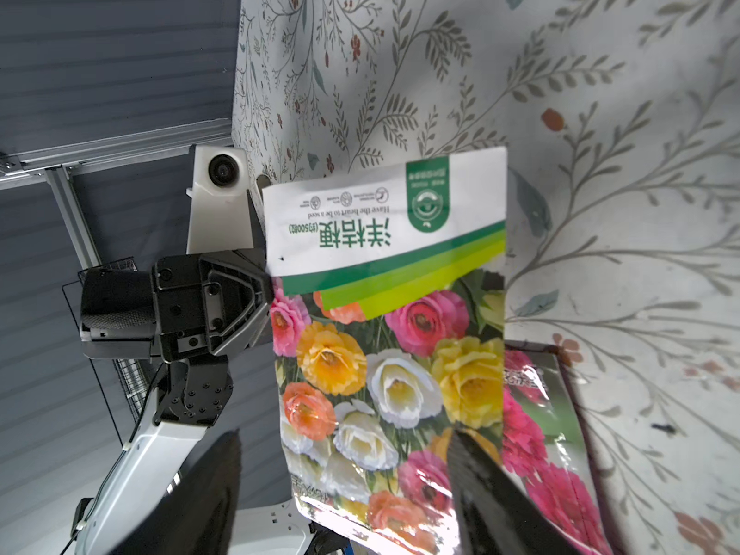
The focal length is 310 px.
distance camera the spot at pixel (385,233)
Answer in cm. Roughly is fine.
It's roughly 12 cm from the lens.

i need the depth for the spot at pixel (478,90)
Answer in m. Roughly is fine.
The depth is 0.15 m.

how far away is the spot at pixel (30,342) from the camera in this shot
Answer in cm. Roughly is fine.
That's 59 cm.

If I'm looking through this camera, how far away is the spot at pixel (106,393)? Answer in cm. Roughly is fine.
Somewhere near 65 cm.

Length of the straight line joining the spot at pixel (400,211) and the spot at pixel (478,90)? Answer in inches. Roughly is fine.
Approximately 3 in.

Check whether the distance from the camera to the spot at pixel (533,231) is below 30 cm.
Yes

